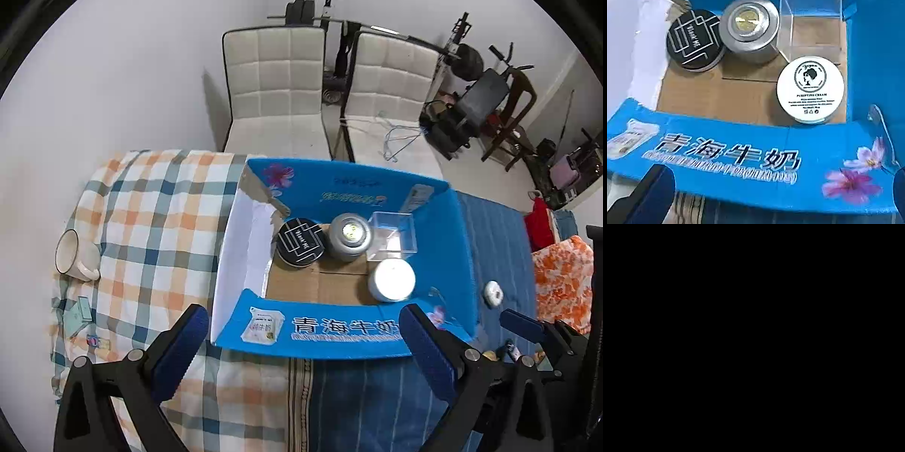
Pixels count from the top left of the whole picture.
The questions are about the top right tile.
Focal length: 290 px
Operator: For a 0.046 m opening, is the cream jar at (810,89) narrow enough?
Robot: No
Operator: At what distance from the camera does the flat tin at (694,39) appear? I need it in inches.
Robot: 13.1 in
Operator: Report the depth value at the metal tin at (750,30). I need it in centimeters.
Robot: 30.0 cm
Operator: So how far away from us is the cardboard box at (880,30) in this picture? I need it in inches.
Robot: 11.0 in
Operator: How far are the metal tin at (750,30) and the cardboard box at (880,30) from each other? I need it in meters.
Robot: 0.133 m
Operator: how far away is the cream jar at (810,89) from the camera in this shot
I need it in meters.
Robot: 0.286 m
